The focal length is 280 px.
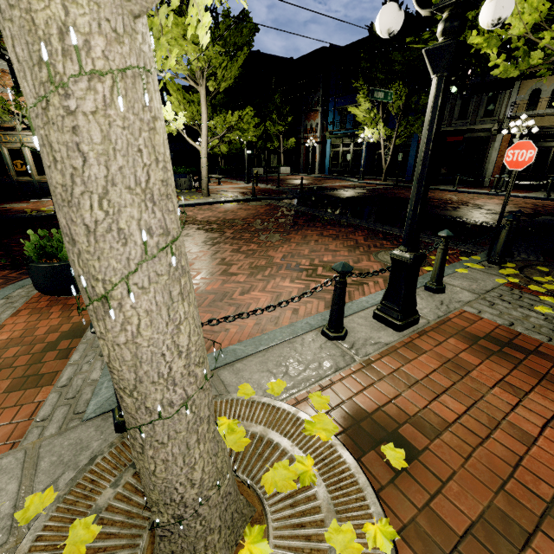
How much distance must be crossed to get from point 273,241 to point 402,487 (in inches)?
224

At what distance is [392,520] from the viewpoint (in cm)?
150

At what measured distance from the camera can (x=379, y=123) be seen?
778 inches

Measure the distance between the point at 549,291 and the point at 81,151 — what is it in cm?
551

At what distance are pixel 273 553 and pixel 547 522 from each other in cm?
149

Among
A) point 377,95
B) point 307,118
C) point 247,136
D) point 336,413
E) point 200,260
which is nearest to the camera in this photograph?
point 336,413

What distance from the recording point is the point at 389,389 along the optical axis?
7.71ft

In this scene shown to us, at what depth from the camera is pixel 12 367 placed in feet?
8.61

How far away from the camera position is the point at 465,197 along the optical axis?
14.1 m

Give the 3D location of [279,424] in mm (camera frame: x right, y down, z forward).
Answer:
(16, 1068, 2004)

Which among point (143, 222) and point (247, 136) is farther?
point (247, 136)

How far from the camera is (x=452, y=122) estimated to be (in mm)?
19844

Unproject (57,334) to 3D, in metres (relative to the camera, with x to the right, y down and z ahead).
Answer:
(-2.45, 0.64, 3.09)

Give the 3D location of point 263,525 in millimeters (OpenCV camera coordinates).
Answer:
(-71, 1304, 1457)

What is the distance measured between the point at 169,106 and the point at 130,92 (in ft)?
39.5

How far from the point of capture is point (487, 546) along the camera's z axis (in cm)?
141

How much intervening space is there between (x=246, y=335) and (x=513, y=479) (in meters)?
2.46

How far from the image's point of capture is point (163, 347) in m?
0.85

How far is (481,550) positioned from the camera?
1396 mm

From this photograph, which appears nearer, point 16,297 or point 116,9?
point 116,9

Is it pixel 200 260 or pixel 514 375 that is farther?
pixel 200 260

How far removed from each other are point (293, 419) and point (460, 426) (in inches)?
48.2

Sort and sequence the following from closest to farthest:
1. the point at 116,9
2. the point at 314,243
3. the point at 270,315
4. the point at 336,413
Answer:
the point at 116,9 < the point at 336,413 < the point at 270,315 < the point at 314,243
